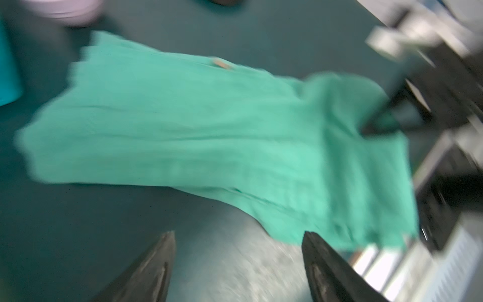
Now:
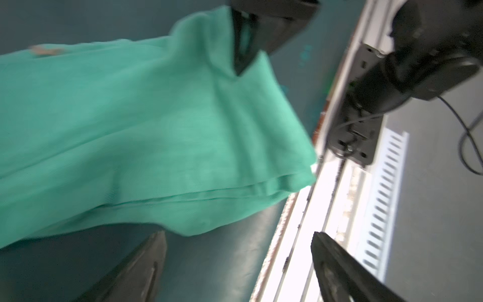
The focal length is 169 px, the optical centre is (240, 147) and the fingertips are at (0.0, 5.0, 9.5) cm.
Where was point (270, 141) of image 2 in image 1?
[377, 199]
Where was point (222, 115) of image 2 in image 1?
[328, 157]
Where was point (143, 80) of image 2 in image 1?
[276, 108]
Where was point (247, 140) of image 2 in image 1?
[351, 187]
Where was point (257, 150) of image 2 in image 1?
[359, 200]
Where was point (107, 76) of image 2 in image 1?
[252, 96]
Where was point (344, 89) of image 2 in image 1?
[430, 179]
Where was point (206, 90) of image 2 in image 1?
[315, 130]
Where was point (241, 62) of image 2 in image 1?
[374, 130]
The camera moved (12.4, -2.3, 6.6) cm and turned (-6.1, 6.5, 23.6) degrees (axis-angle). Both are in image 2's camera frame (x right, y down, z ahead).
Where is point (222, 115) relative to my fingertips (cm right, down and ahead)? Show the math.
Same point in image 1: (328, 157)
Lens distortion: small
Without the rotation = (328, 157) rotated by (6.1, -6.5, -23.6) degrees = (299, 109)
Disparity in x = 299 - 222 = 77 px
Pixels from centre = 299 - 240 = 59 px
Depth = (focal length * move right - pixels from centre * move ahead) / disparity = (169 * 12.4 - 59 * 6.6) / 77 = (2095.6 - 389.4) / 77 = 1706.2 / 77 = 22.2 cm
Right of the camera ≈ -2.4 cm
Down from the camera ≈ -4.0 cm
Offset = (right, down, depth) - fingertips = (-2.4, -4.0, 22.2) - (0.0, 5.0, 9.5) = (-2.4, -9.0, 12.7) cm
Between the fingers? no
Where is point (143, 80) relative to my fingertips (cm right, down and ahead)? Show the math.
Same point in image 1: (276, 108)
Lens distortion: small
Without the rotation = (276, 108) rotated by (6.1, -6.5, -23.6) degrees = (235, 82)
Disparity in x = 235 - 143 = 92 px
Pixels from centre = 235 - 240 = -5 px
Depth = (focal length * move right - pixels from centre * move ahead) / disparity = (169 * 12.4 - (-5) * 6.6) / 92 = (2095.6 - (-33)) / 92 = 2128.6 / 92 = 23.1 cm
Right of the camera ≈ -13.3 cm
Down from the camera ≈ -8.7 cm
Offset = (right, down, depth) - fingertips = (-13.3, -8.7, 23.1) - (0.0, 5.0, 9.5) = (-13.3, -13.7, 13.6) cm
Between the fingers? no
